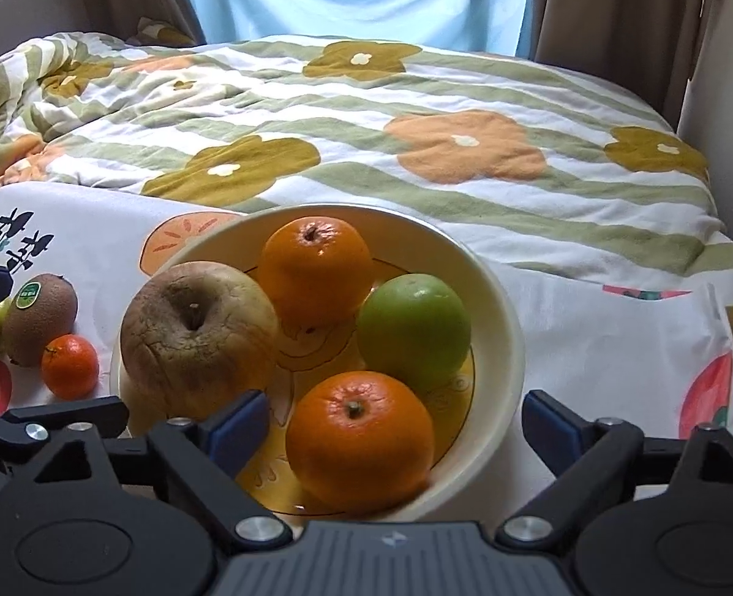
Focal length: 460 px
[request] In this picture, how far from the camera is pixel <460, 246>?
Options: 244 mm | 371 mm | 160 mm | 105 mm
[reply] 244 mm
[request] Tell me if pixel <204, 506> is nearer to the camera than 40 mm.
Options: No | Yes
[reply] No
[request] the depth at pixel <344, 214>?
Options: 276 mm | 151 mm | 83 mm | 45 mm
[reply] 276 mm
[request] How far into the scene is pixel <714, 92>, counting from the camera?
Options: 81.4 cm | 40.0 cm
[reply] 81.4 cm
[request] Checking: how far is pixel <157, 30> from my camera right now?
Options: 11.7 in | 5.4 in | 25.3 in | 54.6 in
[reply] 54.6 in
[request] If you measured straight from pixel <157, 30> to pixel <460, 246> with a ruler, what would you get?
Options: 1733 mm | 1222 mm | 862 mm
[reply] 1733 mm
